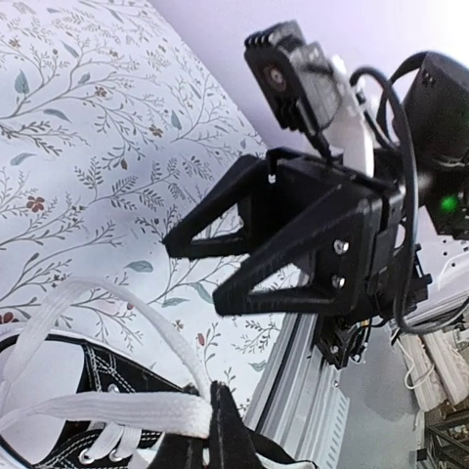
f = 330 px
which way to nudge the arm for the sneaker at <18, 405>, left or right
left
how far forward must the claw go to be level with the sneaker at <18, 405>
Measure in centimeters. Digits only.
1.1
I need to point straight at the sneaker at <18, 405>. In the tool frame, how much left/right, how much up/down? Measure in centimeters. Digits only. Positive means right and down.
[-8.4, 3.5]
